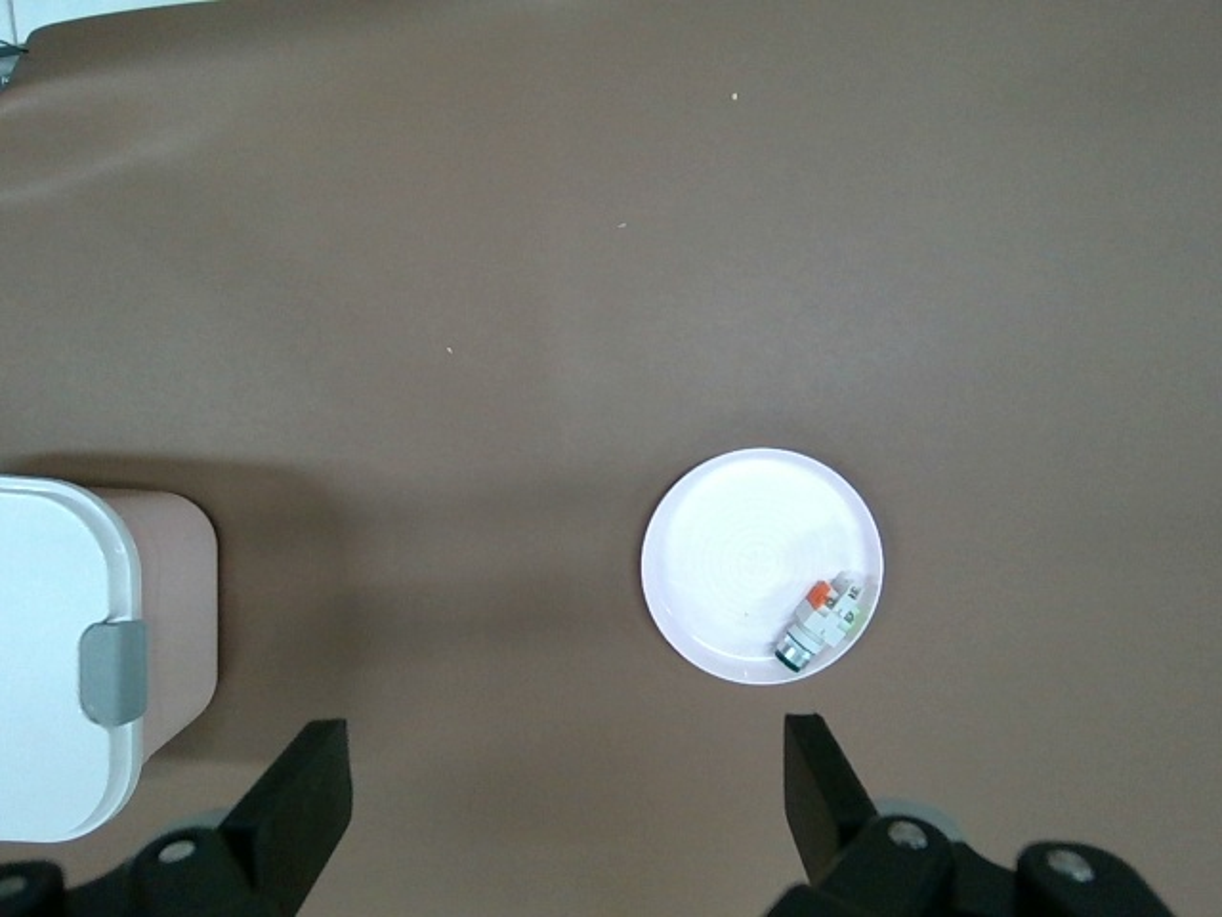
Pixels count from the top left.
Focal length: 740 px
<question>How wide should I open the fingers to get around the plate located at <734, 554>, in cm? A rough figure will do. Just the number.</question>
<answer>19</answer>
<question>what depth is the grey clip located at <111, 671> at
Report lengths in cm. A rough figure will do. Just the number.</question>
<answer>46</answer>
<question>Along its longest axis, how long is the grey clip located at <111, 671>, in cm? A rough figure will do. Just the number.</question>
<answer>7</answer>
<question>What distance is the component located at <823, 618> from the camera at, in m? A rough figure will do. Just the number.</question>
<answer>0.55</answer>
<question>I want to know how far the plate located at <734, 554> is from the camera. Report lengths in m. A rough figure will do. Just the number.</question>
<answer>0.58</answer>
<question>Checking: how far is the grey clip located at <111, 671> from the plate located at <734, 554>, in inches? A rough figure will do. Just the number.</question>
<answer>17</answer>
